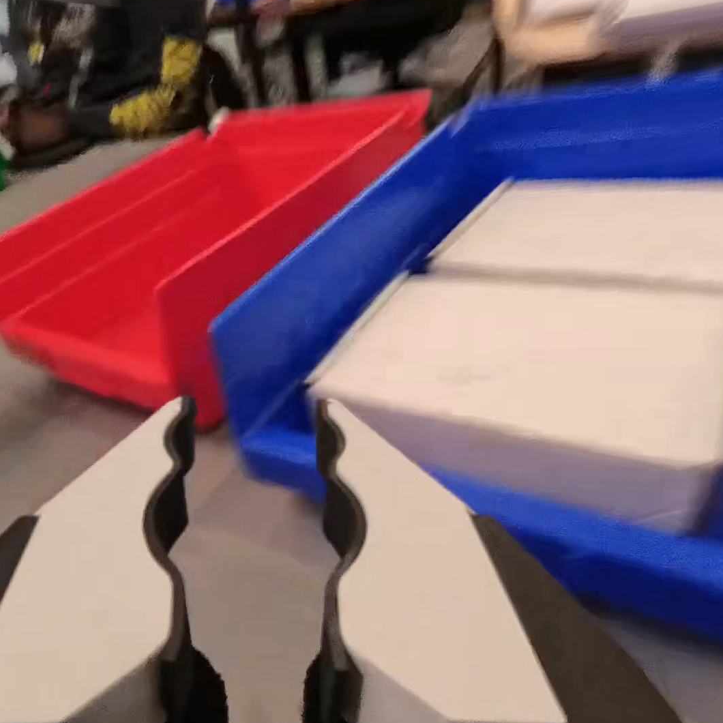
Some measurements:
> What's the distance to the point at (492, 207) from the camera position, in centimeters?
I'd estimate 39.2 centimeters.
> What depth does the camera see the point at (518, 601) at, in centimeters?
7.8 centimeters or so.
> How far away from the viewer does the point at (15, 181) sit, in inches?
It's roughly 38.4 inches from the lens.
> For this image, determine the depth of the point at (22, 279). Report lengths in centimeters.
That's 39.2 centimeters.
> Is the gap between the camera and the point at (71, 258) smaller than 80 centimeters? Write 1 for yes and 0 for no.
1
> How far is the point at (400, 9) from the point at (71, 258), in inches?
Approximately 98.2 inches.
